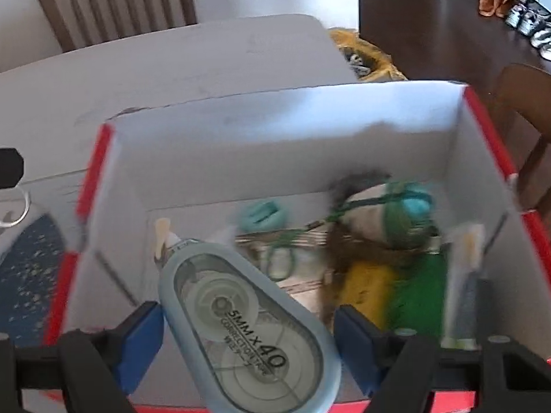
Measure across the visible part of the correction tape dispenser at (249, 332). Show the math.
True span ≈ 3.9 cm
Opposite edges: (185, 362), (302, 309)
Apparent span = √((302 - 185)² + (362 - 309)²) = 128 px
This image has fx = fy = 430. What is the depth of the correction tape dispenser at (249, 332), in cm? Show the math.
Depth = focal length × true span / apparent span = 430 × 3.9 / 128 = 13.1 cm
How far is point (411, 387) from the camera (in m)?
0.071
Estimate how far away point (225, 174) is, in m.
0.358
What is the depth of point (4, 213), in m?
0.426
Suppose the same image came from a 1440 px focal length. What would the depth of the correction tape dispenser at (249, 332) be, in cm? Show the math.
Depth = focal length × true span / apparent span = 1440 × 3.9 / 128 = 43.9 cm
